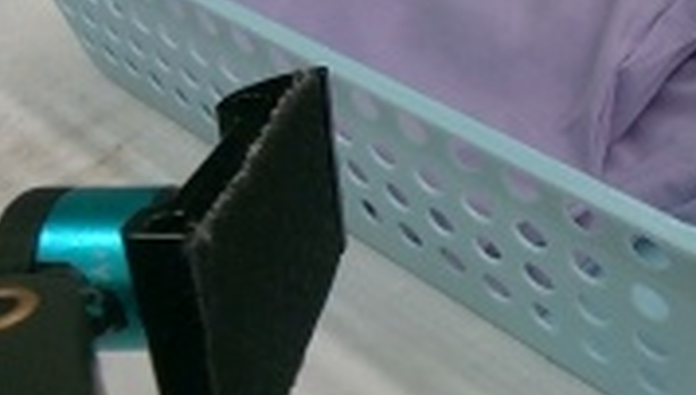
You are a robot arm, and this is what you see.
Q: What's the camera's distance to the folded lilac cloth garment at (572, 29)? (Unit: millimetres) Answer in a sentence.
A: The camera sees the folded lilac cloth garment at (572, 29) at a depth of 266 millimetres.
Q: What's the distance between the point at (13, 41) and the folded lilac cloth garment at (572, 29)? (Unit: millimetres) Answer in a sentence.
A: The estimated distance from the folded lilac cloth garment at (572, 29) to the point at (13, 41) is 239 millimetres.
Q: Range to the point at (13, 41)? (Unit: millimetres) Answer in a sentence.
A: The distance between the lens and the point at (13, 41) is 386 millimetres.
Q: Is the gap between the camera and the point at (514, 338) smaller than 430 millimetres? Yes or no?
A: Yes.
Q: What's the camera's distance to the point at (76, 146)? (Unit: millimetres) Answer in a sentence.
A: From where the picture was taken, the point at (76, 146) is about 325 millimetres away.
